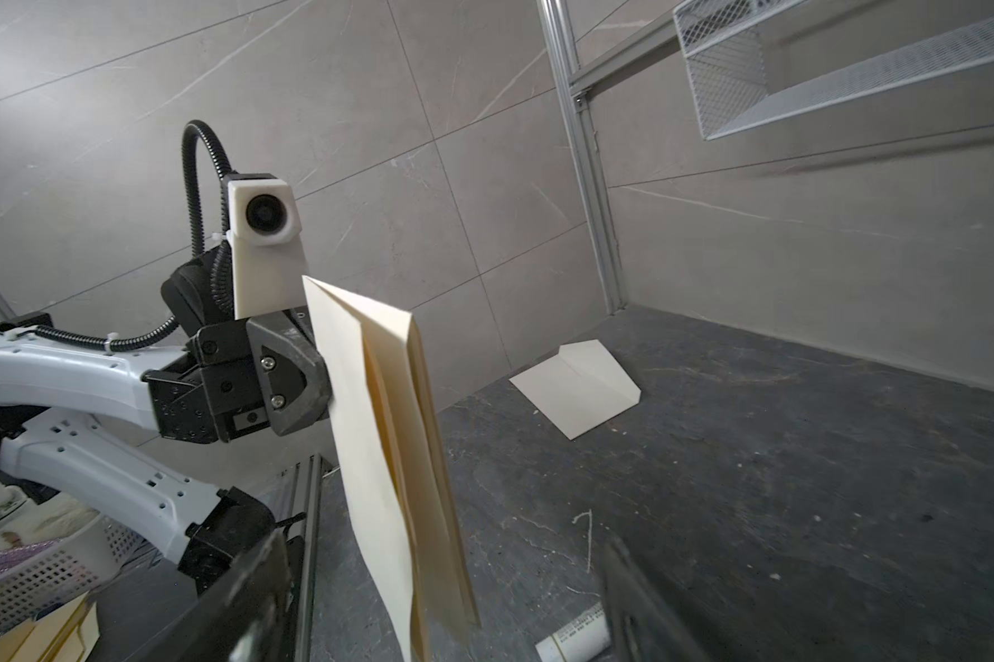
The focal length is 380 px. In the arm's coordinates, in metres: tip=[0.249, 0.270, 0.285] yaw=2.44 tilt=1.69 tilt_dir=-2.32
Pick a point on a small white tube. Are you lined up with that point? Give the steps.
Small white tube: at (579, 641)
Where the gripper would land if lowered vertically: (451, 574)
Gap right in the picture ≈ 0.026 m
Gap up in the picture ≈ 0.131 m (measured in the arm's xy plane; from this camera angle, the point appears below the landing spot)
Picture right, in the arm's axes = (cos(yaw), sin(yaw)) = (cos(2.44), sin(2.44)) = (-0.764, 0.645)
Picture up, in the arm's axes = (-sin(yaw), cos(yaw)) = (-0.645, -0.764)
Move = gap right * picture right + gap up * picture up = 0.026 * (-0.764, 0.645) + 0.131 * (-0.645, -0.764) = (-0.104, -0.083) m
Goal = tip + move = (0.249, 0.270) + (-0.104, -0.083) = (0.145, 0.187) m
Distance to move = sqrt((-0.104)^2 + (-0.083)^2) = 0.133 m
Lined up (within 0.02 m)? 0.133 >= 0.02, so no
